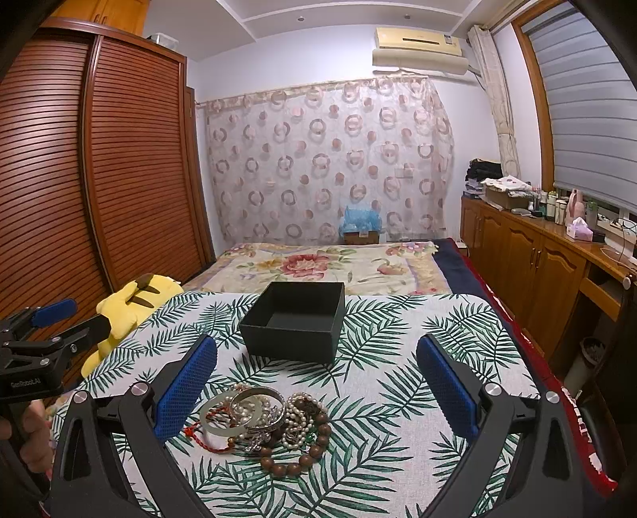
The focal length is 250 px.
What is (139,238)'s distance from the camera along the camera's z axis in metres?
0.905

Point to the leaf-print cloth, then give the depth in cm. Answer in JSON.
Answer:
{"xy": [391, 378], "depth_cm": 27.1}

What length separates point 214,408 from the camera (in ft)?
0.801

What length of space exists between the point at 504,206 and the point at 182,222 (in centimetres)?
208.1

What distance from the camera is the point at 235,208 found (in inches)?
90.12

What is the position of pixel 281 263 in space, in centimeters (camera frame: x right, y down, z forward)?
(-20.4, -3.0, 140.4)

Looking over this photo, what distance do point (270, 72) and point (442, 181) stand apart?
1.909 meters

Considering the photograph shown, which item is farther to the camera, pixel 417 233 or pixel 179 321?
pixel 417 233

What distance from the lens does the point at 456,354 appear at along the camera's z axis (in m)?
0.284

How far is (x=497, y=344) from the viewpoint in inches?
10.95

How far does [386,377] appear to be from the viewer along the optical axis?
27.5 cm

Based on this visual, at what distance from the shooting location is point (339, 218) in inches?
87.48

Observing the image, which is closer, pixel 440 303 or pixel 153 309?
pixel 440 303

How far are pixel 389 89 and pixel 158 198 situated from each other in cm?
200.0

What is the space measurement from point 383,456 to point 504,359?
8.47 inches

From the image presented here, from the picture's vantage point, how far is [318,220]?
224.5 centimetres

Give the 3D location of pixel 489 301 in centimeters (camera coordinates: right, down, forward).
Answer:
(70.8, 13.3, 82.0)
